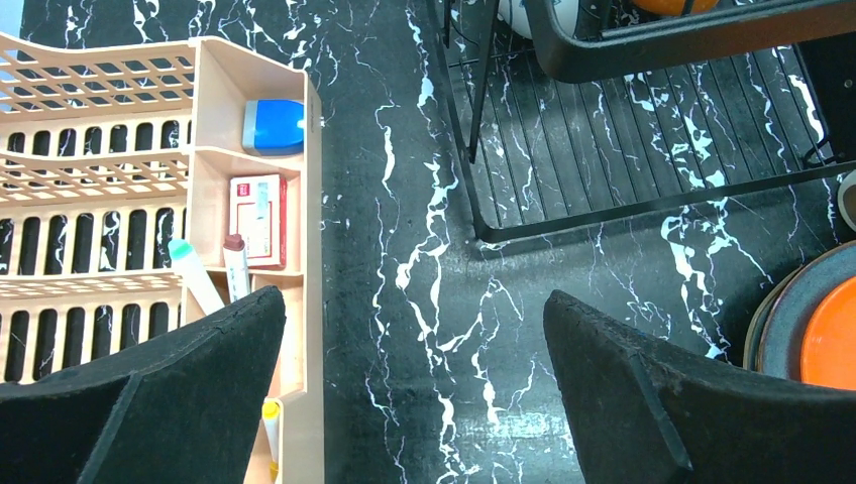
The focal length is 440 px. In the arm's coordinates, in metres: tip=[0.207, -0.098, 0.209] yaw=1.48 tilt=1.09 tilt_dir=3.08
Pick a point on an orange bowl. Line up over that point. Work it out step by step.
Orange bowl: at (828, 355)
Where the gripper would land: (428, 322)
Offset right in the image ≈ 0.274 m
Offset up in the image ≈ -0.023 m
Image right, in the arm's axes = (cos(yaw), sin(yaw)) = (cos(1.48), sin(1.48)) = (0.091, 0.996)
Image up, in the arm's axes = (-sin(yaw), cos(yaw)) = (-0.996, 0.091)
Move = offset right · image right + offset up · image up = 0.274 · (0.091, 0.996) + (-0.023) · (-0.996, 0.091) = (0.048, 0.271) m
Goal = tip + move = (0.207, -0.098) + (0.048, 0.271) = (0.255, 0.173) m
Distance to move = √(0.048² + 0.271²) = 0.275 m
Already lined up (within 0.02 m)? 0.275 ≥ 0.02, so no
